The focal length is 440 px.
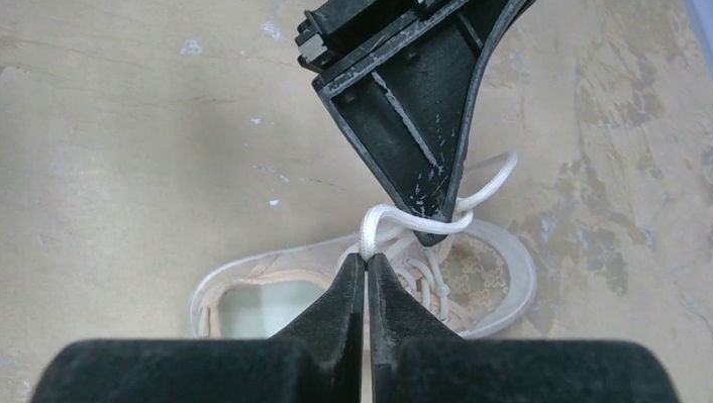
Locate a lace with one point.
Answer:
(371, 227)

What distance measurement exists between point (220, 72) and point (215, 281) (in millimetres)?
176

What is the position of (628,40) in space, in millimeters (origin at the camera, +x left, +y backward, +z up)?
(-285, -452, 168)

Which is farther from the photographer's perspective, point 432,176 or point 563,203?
point 563,203

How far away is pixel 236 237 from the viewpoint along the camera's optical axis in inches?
13.26

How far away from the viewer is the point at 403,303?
0.318 feet

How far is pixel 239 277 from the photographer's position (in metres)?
0.315

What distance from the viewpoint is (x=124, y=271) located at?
1.047ft

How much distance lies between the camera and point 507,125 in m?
0.399

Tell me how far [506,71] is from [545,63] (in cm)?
4.5

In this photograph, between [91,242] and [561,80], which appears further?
[561,80]

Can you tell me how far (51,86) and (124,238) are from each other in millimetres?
137

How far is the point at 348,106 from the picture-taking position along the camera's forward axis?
0.182 meters

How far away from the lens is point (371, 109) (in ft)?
0.606

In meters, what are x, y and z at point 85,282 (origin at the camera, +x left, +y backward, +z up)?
(0.192, -0.313, -0.057)

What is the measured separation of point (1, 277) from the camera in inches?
12.07

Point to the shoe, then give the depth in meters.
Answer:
(485, 271), 0.313 meters

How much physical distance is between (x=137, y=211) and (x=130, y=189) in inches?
0.72

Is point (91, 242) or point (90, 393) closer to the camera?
point (90, 393)
